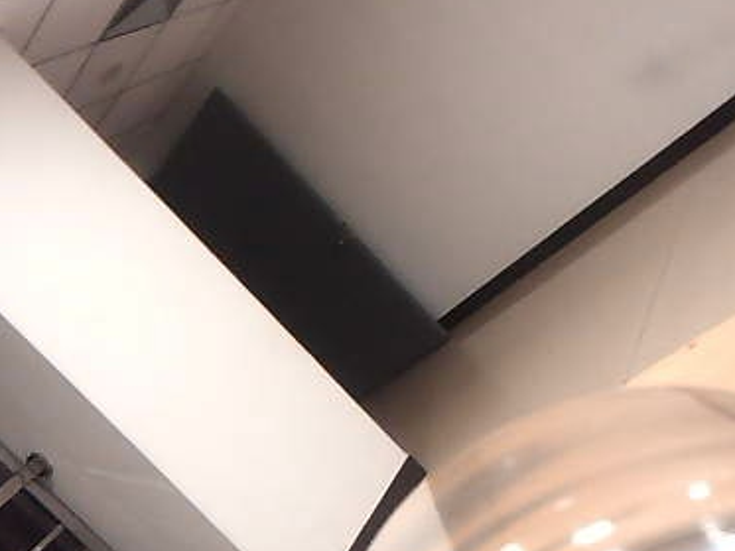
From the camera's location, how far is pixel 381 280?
5198 mm

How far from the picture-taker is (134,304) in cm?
323.8

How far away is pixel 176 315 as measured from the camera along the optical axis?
10.931 feet

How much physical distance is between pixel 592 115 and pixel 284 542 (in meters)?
2.674

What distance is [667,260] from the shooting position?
3.745m

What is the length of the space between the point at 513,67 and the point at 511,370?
155.0 centimetres

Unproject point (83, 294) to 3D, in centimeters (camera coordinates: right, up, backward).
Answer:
(-97.8, -6.6, -311.9)

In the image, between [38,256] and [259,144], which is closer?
[38,256]

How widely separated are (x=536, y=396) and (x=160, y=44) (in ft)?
7.853

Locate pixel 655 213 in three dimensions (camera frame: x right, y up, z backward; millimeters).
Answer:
(1434, 309, -4449)

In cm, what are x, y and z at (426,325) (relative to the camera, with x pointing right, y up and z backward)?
(35.1, -29.8, -527.9)

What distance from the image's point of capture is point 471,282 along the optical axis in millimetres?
5074

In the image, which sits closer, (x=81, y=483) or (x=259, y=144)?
(x=81, y=483)

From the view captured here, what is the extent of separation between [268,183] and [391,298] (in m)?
0.960

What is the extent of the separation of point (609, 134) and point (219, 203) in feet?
7.274

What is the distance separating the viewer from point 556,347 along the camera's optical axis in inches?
152.07

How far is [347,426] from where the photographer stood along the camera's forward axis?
3.616 m

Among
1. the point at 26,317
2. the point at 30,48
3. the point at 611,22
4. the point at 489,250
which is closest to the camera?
the point at 26,317

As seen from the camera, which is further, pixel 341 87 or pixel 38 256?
pixel 341 87

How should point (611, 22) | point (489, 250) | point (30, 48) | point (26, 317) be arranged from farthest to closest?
point (489, 250), point (611, 22), point (30, 48), point (26, 317)

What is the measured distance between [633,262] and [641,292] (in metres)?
0.433

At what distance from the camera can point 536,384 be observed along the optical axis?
3.671 m

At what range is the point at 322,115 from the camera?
193.73 inches
